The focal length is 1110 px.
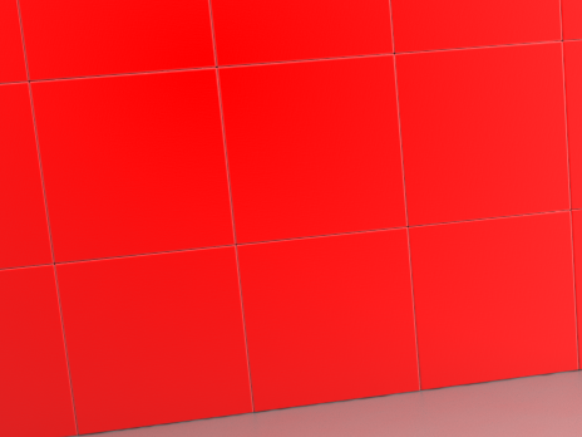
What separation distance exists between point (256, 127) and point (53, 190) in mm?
580

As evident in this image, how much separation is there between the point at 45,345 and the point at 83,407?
0.21 metres

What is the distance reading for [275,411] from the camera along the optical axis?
129 inches

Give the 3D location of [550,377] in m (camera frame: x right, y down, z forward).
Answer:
(0.78, 0.48, 3.30)

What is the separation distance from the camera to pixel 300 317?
325 cm

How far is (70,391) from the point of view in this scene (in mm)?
3227

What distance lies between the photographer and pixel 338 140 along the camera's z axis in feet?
10.5

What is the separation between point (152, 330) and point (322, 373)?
1.66ft

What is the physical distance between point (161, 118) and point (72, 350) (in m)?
0.70

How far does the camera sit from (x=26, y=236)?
10.4ft

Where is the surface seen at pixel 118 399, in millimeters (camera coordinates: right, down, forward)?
(-489, 519, 3238)

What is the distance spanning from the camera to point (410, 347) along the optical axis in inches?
129

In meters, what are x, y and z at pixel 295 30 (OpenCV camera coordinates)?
(0.01, -0.52, 3.14)

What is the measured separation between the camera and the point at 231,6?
312cm

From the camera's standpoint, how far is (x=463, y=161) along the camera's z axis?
3.23 metres

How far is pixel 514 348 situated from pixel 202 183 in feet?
3.45

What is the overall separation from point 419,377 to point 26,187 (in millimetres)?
1243

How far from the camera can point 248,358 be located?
325 cm
